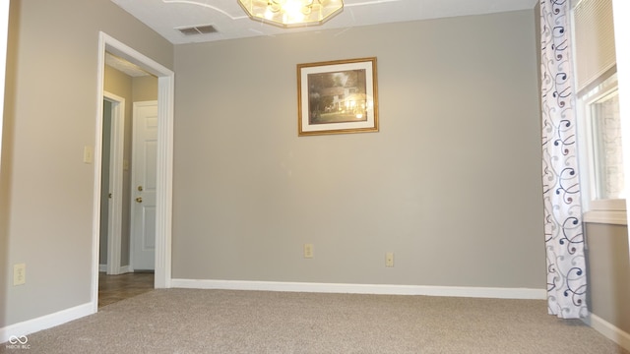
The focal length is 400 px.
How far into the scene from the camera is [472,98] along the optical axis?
10.7 ft

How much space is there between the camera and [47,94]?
97.7 inches

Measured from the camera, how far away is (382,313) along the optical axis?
8.79 feet

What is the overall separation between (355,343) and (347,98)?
2096 millimetres

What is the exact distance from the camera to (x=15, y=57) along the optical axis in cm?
227

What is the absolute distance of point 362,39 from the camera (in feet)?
11.4

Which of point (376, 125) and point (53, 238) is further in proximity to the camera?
point (376, 125)

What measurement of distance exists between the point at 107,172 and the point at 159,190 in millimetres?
1462

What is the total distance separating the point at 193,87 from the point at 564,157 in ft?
10.2

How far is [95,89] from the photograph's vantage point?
9.35 feet

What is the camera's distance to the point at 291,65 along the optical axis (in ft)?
11.8

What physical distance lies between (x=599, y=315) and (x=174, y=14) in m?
3.64

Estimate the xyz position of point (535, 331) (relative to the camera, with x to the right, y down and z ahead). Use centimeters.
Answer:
(127, 90, 229)

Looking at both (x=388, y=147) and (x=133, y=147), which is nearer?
(x=388, y=147)

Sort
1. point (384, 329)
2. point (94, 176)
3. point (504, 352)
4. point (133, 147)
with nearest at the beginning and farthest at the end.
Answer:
point (504, 352), point (384, 329), point (94, 176), point (133, 147)

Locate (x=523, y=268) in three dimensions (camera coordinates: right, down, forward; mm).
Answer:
(1638, 724, 3109)

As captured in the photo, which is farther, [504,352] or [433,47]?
[433,47]

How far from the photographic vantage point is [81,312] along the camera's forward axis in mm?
2666

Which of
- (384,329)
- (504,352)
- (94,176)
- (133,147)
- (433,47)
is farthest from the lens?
(133,147)

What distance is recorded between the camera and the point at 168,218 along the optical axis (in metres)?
3.68

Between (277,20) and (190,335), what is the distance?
2.00m

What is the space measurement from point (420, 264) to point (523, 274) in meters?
0.78

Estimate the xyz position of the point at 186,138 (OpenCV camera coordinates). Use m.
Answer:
(-1.22, -0.37, 3.76)
